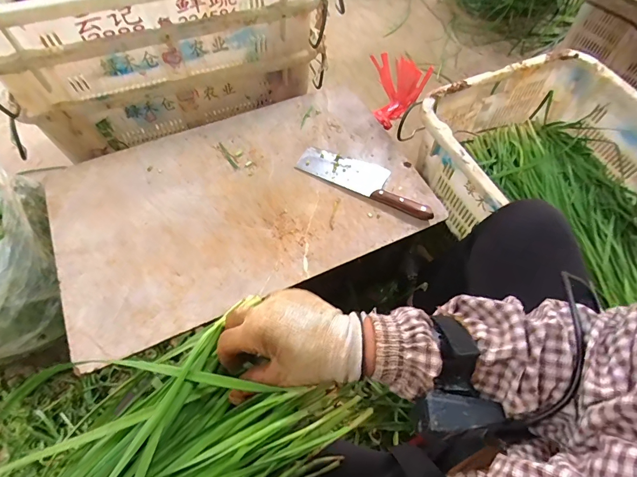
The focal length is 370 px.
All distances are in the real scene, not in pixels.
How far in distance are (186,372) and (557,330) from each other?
308 mm

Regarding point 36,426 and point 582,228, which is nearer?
point 36,426

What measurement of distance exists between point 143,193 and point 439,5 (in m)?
1.457

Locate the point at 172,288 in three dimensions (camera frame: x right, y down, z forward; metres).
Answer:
(-0.240, 0.083, 0.603)

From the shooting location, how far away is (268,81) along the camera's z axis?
85.6cm

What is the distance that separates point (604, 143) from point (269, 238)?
85.3cm

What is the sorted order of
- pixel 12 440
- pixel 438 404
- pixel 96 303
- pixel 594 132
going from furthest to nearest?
pixel 594 132
pixel 12 440
pixel 96 303
pixel 438 404

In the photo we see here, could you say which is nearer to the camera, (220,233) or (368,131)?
(220,233)

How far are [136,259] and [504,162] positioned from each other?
82.0 centimetres

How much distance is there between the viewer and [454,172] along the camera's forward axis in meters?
0.750

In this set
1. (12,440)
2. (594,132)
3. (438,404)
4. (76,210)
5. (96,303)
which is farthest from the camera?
(594,132)

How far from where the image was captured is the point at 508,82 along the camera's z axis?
87.0cm

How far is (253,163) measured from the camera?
737mm

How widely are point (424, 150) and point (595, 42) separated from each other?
101.6 cm

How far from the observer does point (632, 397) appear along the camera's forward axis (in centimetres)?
22.9

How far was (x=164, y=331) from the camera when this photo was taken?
0.571 m

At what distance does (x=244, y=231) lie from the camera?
659mm

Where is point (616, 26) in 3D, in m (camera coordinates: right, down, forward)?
(1.037, -0.740, 1.271)

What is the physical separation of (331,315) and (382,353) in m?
0.055

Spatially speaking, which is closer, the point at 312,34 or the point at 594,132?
the point at 312,34

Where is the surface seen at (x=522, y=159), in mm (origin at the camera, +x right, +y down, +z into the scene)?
(485, -189, 872)

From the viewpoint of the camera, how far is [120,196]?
685 mm

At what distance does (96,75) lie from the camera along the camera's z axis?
2.300 feet
